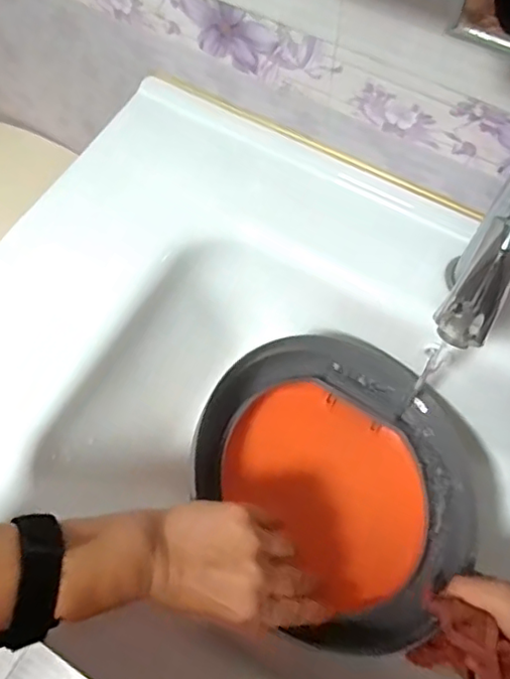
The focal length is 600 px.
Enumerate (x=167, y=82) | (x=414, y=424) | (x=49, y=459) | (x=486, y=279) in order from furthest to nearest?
(x=167, y=82) > (x=414, y=424) > (x=49, y=459) > (x=486, y=279)

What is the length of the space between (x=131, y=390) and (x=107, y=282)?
0.433ft

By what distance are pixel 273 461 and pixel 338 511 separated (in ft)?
0.219

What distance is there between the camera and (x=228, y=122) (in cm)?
65.7

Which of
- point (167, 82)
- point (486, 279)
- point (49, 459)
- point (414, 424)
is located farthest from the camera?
point (167, 82)

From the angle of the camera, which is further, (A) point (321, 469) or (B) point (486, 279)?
(A) point (321, 469)

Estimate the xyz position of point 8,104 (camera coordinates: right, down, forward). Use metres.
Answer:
(-0.361, -0.344, 0.839)

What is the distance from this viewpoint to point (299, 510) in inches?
19.96

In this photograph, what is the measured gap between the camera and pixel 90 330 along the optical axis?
630mm

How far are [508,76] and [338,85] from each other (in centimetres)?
14.7

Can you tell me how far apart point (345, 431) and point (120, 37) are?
1.500 ft

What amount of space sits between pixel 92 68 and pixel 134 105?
112mm

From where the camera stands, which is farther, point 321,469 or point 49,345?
point 49,345

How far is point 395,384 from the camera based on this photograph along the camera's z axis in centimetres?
57.5

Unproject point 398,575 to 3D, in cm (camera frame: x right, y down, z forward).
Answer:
(11.3, 18.3, 49.1)

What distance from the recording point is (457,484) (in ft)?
1.754

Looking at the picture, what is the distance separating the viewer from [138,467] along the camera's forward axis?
22.66 inches

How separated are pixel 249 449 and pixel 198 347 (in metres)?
0.136

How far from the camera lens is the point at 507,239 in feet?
1.348

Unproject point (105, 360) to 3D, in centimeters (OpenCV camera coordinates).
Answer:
(-13.2, 1.7, 53.0)

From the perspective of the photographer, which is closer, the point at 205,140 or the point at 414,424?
the point at 414,424

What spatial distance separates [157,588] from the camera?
1.262 feet

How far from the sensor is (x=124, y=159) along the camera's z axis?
2.012ft
